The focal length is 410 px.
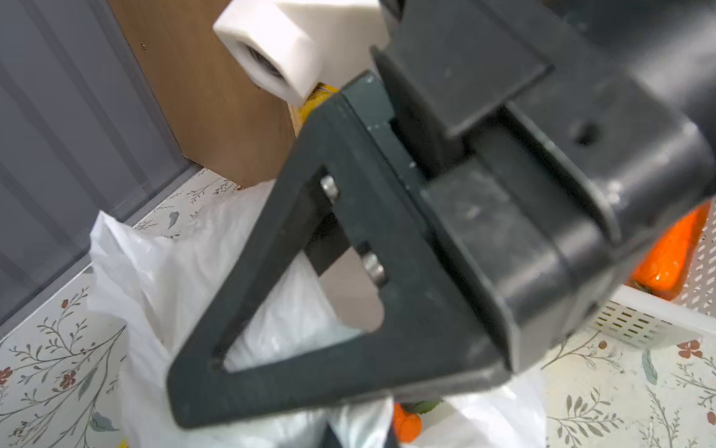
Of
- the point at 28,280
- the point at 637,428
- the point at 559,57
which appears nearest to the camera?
the point at 559,57

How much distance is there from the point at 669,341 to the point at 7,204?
634 millimetres

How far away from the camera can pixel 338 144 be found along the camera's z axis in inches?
3.60

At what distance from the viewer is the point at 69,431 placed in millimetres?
378

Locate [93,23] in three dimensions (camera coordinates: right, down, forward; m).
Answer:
(-0.295, -0.210, 0.445)

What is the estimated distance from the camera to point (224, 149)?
50.3cm

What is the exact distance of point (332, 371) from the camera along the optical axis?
82 mm

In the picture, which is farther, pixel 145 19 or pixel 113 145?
pixel 113 145

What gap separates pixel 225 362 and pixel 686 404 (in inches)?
14.42

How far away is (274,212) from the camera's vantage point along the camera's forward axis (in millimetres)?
101

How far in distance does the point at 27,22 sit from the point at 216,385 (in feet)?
1.57

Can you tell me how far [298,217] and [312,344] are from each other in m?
0.03

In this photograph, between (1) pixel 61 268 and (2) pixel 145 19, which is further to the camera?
(1) pixel 61 268

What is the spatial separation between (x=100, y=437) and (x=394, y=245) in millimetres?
409

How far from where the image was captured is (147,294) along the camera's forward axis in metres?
0.14

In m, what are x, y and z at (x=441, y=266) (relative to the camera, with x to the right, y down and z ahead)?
(0.015, 0.007, 0.074)

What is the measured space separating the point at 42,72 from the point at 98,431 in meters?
0.34

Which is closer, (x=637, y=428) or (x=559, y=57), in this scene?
(x=559, y=57)

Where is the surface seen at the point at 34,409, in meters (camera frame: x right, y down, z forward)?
(-0.303, 0.161, 0.395)

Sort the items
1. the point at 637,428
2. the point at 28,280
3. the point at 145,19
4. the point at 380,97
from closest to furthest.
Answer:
the point at 380,97 → the point at 637,428 → the point at 145,19 → the point at 28,280

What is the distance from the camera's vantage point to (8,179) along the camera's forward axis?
1.433 feet

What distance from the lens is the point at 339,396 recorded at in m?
0.08

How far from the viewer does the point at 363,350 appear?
79 millimetres
